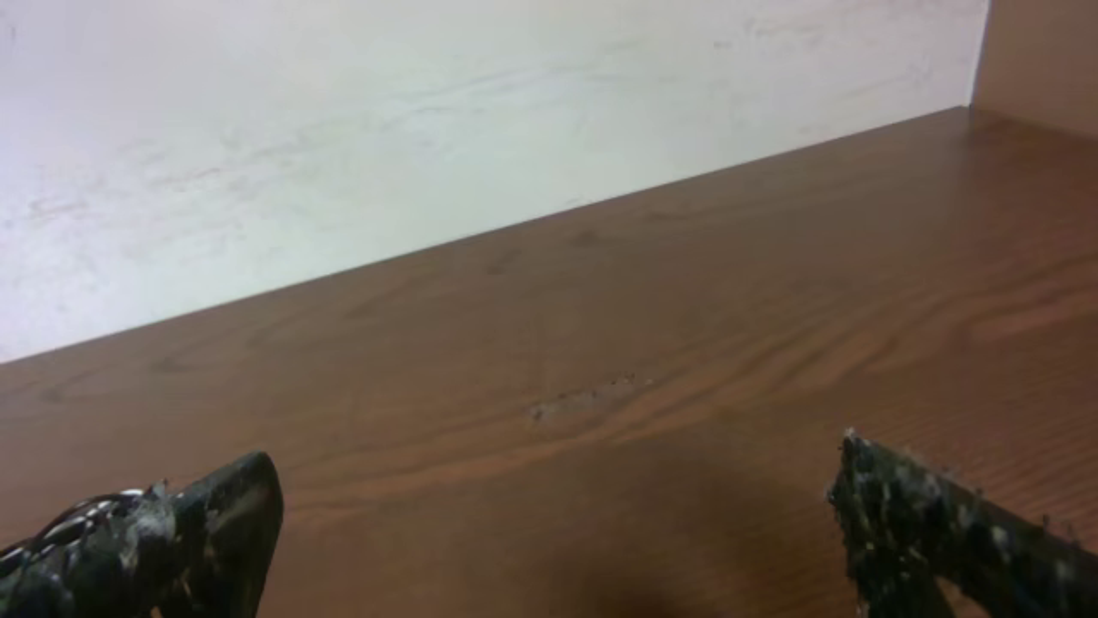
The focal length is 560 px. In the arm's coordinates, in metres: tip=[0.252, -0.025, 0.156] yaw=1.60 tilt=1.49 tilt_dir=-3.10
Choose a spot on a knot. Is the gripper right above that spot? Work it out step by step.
Knot: pixel (78, 514)
Going straight down, the gripper lands: below the image
Gap right in the image ≈ -0.329 m
Gap up in the image ≈ 0.169 m
Image right, in the arm's axes = (cos(yaw), sin(yaw)) = (cos(1.60), sin(1.60)) = (-0.029, 1.000)
Image up, in the arm's axes = (-sin(yaw), cos(yaw)) = (-1.000, -0.029)
Move = gap right × image right + gap up × image up = -0.329 × (-0.029, 1.000) + 0.169 × (-1.000, -0.029) = (-0.159, -0.334) m
New position = tip + move = (0.252, -0.025) + (-0.159, -0.334) = (0.093, -0.359) m
Length of the move = √((-0.159)² + (-0.334)²) = 0.370 m
Lined up (within 0.02 m)? 0.370 ≥ 0.02, so no
